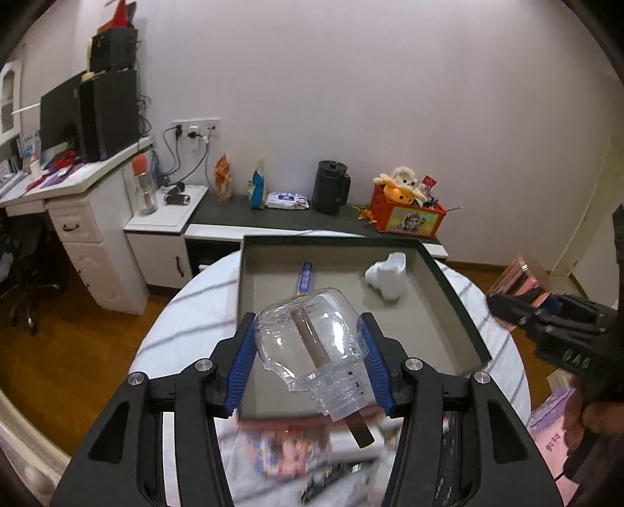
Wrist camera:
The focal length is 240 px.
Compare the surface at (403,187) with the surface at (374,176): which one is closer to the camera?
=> The surface at (403,187).
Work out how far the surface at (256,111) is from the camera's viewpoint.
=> Around 35.5 inches.
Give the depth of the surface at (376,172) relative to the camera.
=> Around 43.6 inches.
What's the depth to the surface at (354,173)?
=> Around 43.7 inches.
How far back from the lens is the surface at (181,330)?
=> Around 9.8 inches.
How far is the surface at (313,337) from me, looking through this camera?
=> Around 4.3 inches.
